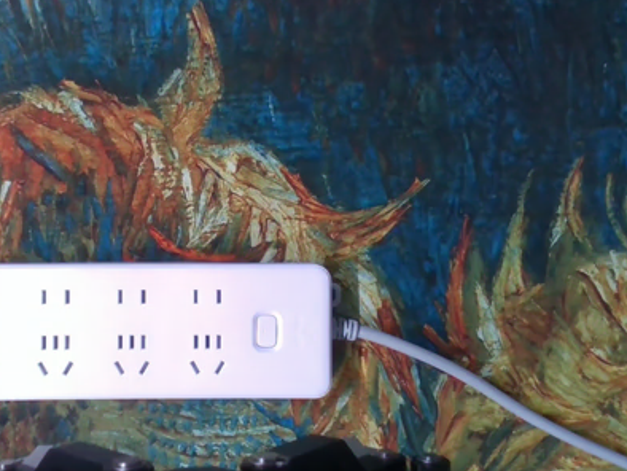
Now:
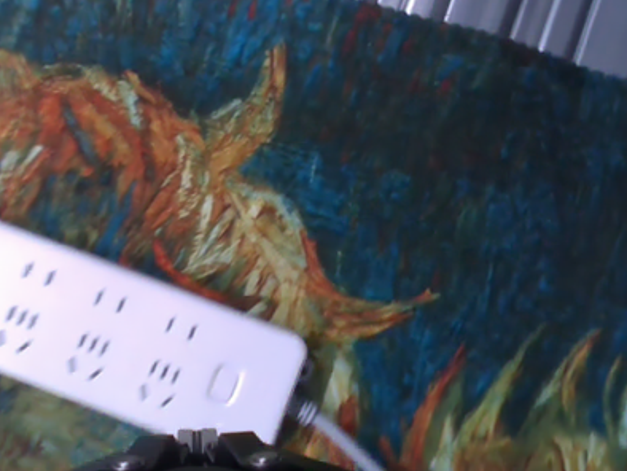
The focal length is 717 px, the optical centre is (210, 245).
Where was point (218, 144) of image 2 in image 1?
[175, 117]
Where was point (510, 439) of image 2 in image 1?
[540, 285]
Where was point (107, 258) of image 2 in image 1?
[111, 260]
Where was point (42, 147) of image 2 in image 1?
[10, 181]
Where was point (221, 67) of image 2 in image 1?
[151, 45]
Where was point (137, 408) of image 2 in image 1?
[195, 383]
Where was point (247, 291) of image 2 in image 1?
[253, 242]
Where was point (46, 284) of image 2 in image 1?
[66, 303]
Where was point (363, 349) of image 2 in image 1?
[378, 254]
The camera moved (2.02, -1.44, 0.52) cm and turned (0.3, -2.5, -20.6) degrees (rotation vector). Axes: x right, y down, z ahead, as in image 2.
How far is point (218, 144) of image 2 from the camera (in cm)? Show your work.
In image 1: (175, 117)
Lens distortion: small
Corrected for the turn = (175, 117) rotated by (-0.3, 2.5, 20.6) degrees = (252, 122)
Shift in x = 252 − 218 = 34 px
Pixels from centre = 252 − 210 = 42 px
Depth = (focal length × move right − pixels from centre × move ahead) / shift = (717 × 2.02 − 42 × 0.52) / 34 = (1448.34 − 21.84) / 34 = 1426.5 / 34 = 42.0 cm
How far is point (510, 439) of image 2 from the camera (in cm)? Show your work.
In image 1: (540, 285)
Lens distortion: small
Corrected for the turn = (540, 285) rotated by (-0.3, 2.5, 20.6) degrees = (541, 411)
Shift in x = 541 − 510 = 31 px
Pixels from centre = 541 − 210 = 331 px
Depth = (focal length × move right − pixels from centre × move ahead) / shift = (717 × 2.02 − 331 × 0.52) / 31 = (1448.34 − 172.12) / 31 = 1276.22 / 31 = 41.2 cm
